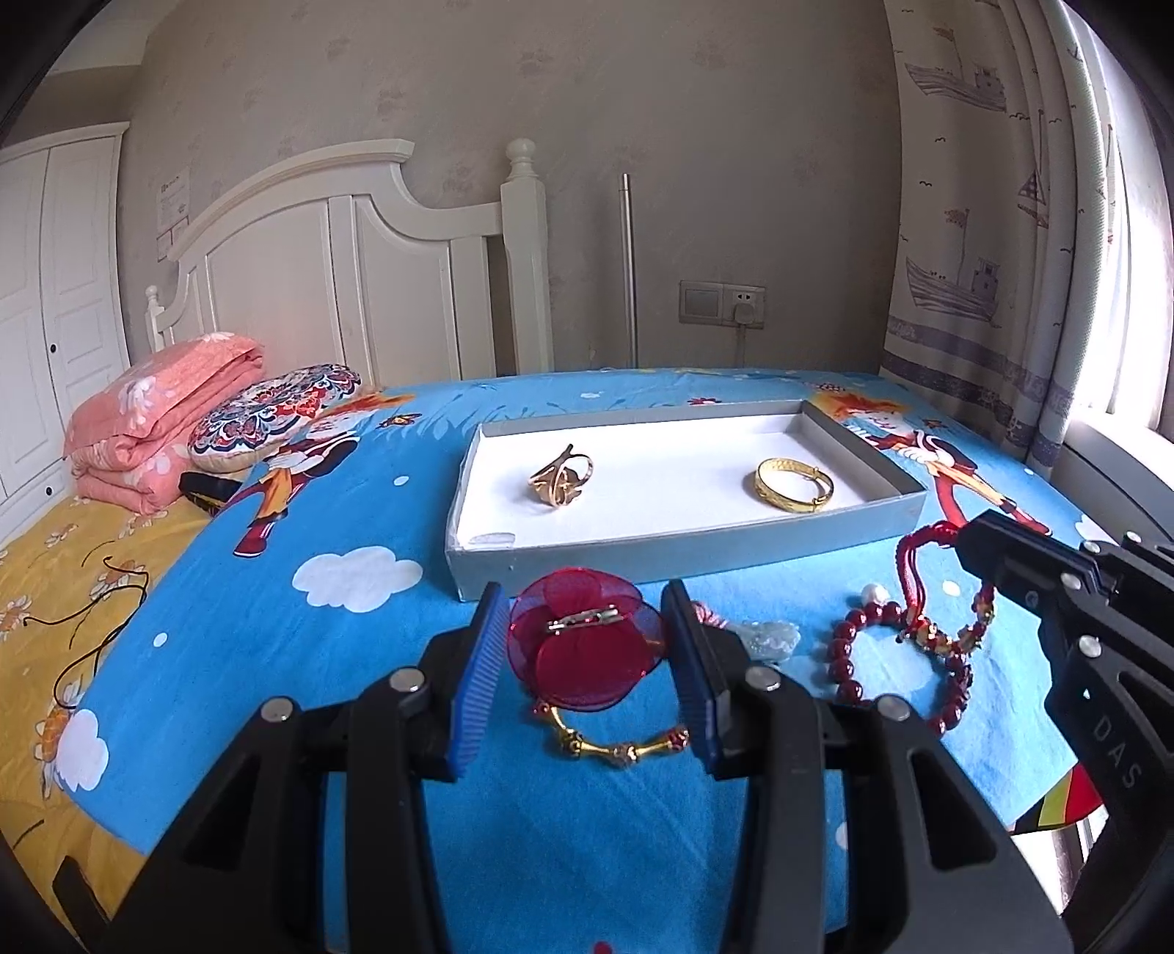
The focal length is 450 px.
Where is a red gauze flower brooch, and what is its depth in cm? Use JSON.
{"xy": [580, 646], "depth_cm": 11.3}
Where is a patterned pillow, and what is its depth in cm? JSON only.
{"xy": [276, 415], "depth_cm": 60.3}
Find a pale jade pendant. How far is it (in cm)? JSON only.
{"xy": [767, 635], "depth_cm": 17.7}
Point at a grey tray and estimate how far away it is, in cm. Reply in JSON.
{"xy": [661, 547], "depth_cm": 21.7}
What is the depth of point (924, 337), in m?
0.515
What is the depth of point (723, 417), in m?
0.374
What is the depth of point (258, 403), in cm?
67.5
